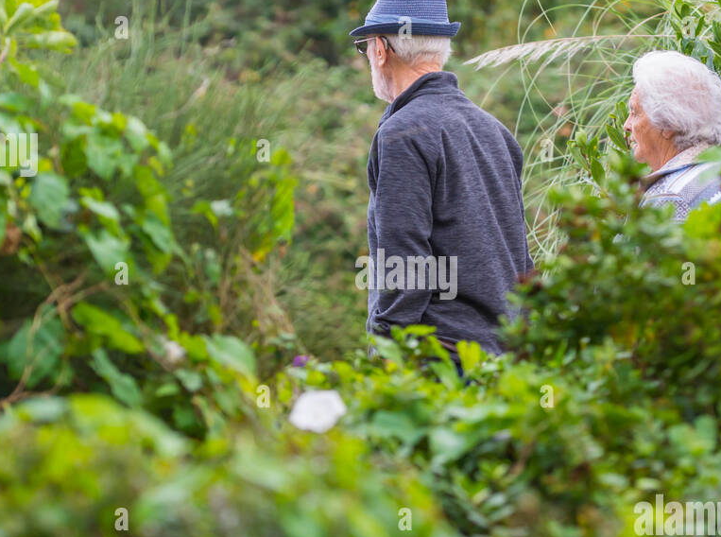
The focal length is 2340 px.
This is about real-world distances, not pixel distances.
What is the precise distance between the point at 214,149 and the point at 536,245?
4.79 metres

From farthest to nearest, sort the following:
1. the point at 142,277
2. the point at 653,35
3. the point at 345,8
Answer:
1. the point at 345,8
2. the point at 653,35
3. the point at 142,277

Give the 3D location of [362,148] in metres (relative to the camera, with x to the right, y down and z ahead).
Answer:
(0.01, -0.87, 17.14)

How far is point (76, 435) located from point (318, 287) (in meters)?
6.85

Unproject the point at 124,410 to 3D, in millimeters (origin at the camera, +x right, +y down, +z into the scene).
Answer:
(-464, 279, 4599)

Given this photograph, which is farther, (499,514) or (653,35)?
(653,35)

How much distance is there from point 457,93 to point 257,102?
0.84 meters

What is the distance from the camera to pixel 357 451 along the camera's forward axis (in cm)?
393

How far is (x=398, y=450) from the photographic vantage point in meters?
4.69

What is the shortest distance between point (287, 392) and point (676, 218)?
1979mm

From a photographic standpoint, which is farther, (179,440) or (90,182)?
(90,182)

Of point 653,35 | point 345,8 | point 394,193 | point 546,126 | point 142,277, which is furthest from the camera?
point 345,8

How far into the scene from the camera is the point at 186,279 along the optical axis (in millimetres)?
5502

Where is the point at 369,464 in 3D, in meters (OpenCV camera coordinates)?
(0.02, 0.36, 4.31)

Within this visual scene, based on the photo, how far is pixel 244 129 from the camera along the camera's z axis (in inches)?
254

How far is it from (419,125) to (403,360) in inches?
58.5

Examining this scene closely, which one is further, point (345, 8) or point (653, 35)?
point (345, 8)

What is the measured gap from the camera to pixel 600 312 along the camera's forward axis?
4.97 metres

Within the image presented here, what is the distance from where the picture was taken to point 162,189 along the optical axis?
5.05 meters

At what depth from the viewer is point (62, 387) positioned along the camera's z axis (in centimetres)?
511

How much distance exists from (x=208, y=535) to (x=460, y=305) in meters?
3.74

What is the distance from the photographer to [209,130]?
6.14 meters

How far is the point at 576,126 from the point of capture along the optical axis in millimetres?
9546
